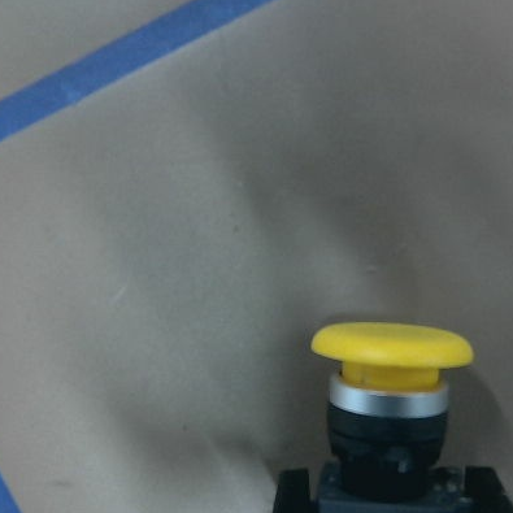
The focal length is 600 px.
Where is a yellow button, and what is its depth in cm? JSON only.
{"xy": [388, 357], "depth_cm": 13.0}
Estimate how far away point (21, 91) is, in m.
0.165
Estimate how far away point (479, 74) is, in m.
0.167
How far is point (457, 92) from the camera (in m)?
0.167
